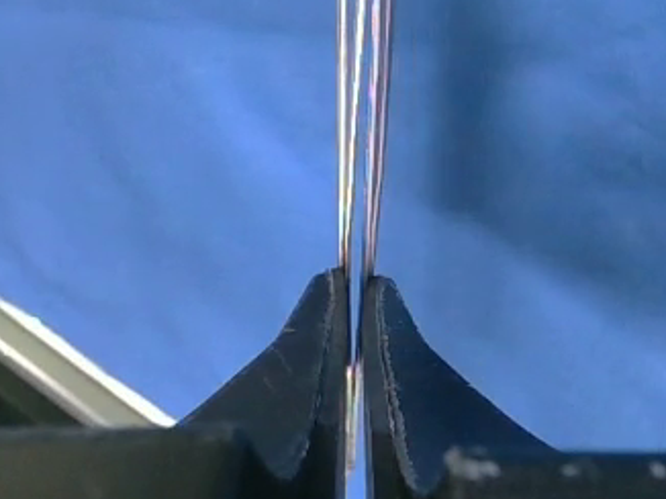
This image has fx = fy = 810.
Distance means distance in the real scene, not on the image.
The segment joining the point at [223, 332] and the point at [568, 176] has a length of 11.4 centimeters.
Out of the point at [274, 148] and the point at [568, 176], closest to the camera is the point at [568, 176].
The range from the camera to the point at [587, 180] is 14.6 centimeters.
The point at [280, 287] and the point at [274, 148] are 4.0 centimeters apart.
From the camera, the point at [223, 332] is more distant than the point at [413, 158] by 6.3 centimeters.
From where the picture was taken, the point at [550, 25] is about 13.4 centimeters away.
